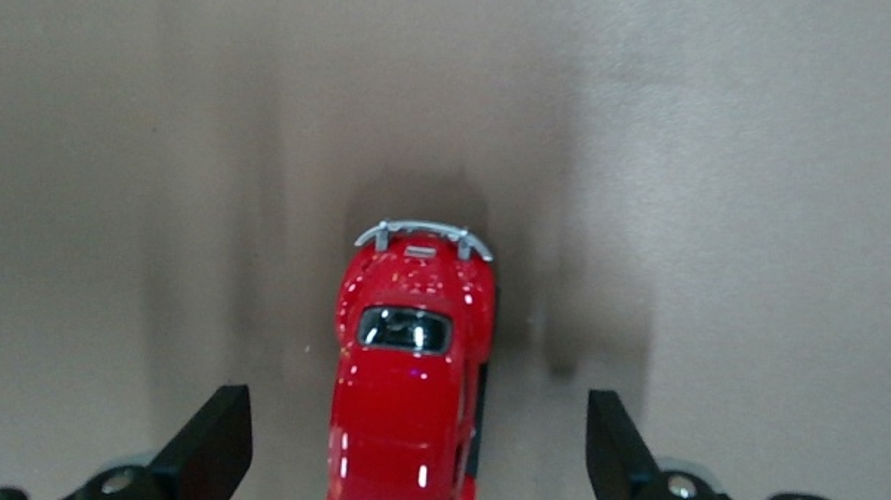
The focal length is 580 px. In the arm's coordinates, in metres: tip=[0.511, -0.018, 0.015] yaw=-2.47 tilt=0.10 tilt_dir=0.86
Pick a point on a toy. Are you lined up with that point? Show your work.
Toy: pixel (415, 323)
Where the gripper would land: (424, 404)
Error right in the image ≈ 0.002 m
Error up in the image ≈ 0.033 m
Image right, in the arm's axes = (cos(yaw), sin(yaw)) = (cos(-2.47), sin(-2.47)) = (-0.783, -0.622)
Image up, in the arm's axes = (-sin(yaw), cos(yaw)) = (0.622, -0.783)
Move = error right · image right + error up · image up = 0.002 · (-0.783, -0.622) + 0.033 · (0.622, -0.783) = (0.019, -0.027) m
New position = tip + move = (0.511, -0.018) + (0.019, -0.027) = (0.530, -0.045) m
Length of the move = √(0.019² + (-0.027)²) = 0.033 m
Lined up (within 0.02 m)? 0.033 ≥ 0.02, so no
